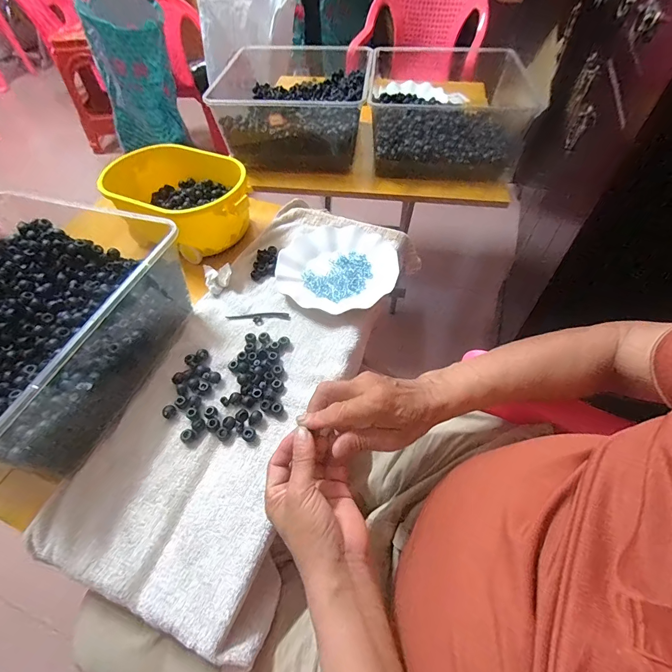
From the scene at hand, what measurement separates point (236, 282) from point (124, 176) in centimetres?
28.9

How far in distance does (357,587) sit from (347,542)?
33 mm

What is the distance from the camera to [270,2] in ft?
4.37

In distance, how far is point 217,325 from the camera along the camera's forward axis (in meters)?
0.52

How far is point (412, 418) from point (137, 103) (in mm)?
1561

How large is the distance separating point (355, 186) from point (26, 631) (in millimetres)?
1096

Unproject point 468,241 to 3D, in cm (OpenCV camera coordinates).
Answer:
(58.8, -41.9, 160.1)

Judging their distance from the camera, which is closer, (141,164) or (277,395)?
(277,395)

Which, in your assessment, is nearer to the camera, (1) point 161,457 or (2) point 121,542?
(2) point 121,542

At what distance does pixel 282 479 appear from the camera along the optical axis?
13.92 inches

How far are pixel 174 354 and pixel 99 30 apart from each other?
4.228 ft

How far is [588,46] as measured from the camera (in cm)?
106.8

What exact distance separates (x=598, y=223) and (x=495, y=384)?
1.493 feet

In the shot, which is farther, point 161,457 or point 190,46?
point 190,46

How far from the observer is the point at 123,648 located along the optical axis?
13.53 inches

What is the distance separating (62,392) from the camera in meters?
0.36

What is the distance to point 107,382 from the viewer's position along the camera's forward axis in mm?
399

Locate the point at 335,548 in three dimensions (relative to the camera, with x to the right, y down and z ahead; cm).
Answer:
(0.0, 17.5, 29.8)

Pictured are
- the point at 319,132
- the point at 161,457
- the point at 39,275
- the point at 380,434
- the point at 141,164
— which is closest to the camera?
the point at 380,434

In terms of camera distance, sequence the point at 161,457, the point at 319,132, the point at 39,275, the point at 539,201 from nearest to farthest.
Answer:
the point at 161,457 → the point at 39,275 → the point at 319,132 → the point at 539,201

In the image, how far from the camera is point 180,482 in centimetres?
39.4

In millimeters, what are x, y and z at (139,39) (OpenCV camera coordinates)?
(-643, -970, 1181)

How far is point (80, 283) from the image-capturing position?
47.0cm
